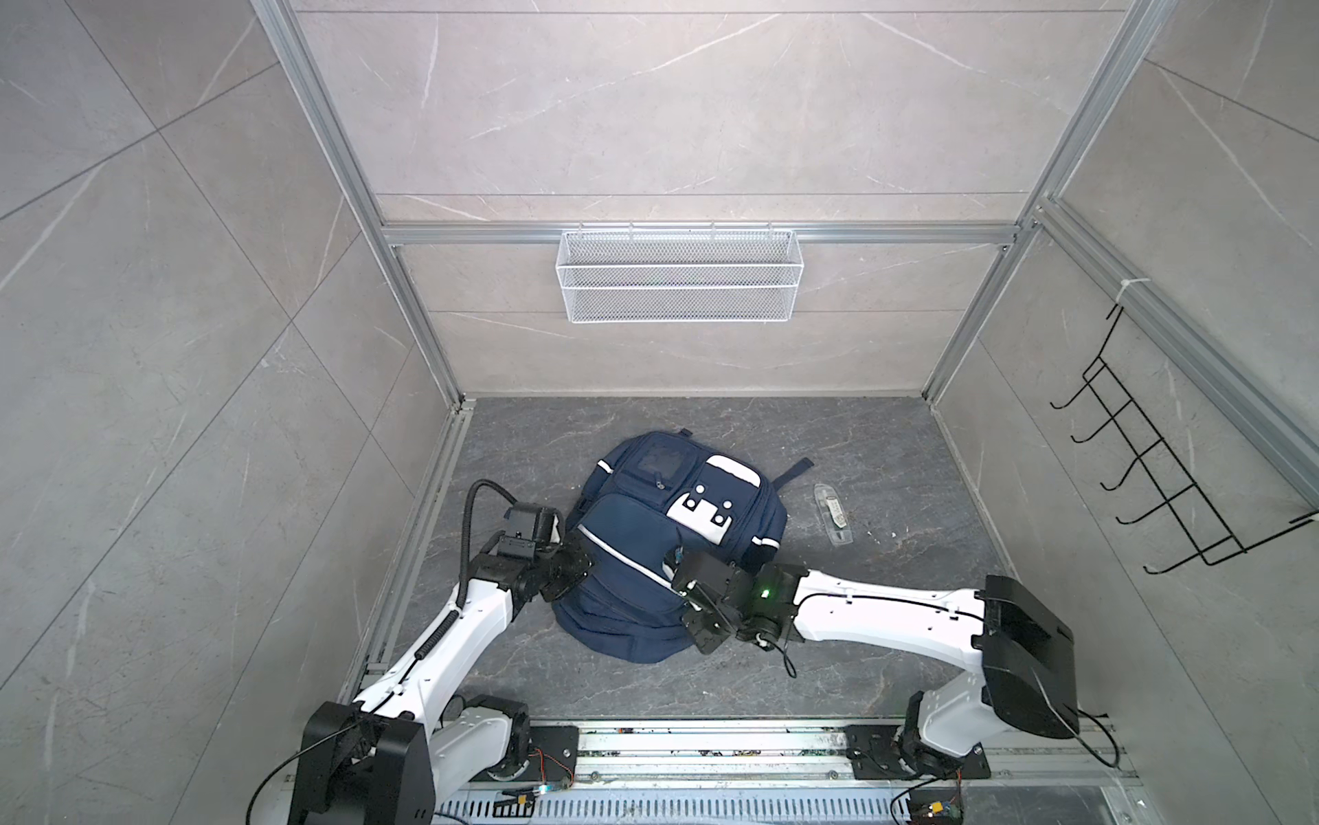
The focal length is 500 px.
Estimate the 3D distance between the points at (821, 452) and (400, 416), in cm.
90.4
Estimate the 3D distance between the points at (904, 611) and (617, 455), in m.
0.69
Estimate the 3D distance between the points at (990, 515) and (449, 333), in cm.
125.6
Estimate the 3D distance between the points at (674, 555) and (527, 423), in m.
0.60
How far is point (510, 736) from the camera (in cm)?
64.5
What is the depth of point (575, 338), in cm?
114.8
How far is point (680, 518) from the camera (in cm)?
91.1
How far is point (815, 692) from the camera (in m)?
0.81
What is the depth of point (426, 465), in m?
1.16
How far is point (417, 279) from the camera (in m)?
1.03
